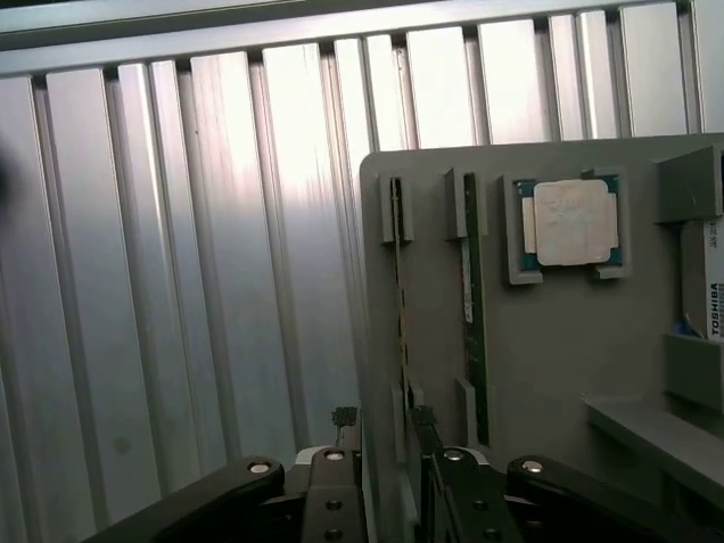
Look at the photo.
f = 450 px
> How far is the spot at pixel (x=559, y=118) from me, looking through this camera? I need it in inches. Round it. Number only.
10
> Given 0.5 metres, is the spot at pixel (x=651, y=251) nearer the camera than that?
yes
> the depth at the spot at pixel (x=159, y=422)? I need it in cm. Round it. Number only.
25
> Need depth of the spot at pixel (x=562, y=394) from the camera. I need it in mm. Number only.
244
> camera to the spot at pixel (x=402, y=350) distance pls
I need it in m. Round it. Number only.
0.23
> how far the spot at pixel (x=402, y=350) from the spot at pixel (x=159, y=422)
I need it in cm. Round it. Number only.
14
